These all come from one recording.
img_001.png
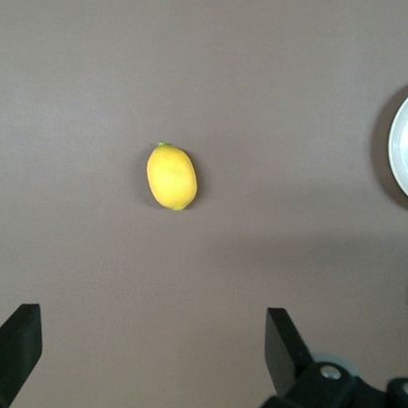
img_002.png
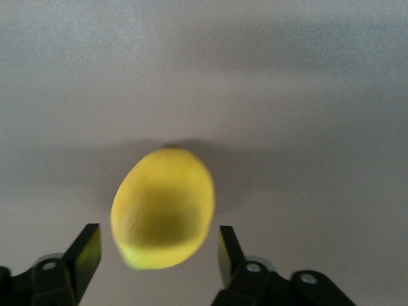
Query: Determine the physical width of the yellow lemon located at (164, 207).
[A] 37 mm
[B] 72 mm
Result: B
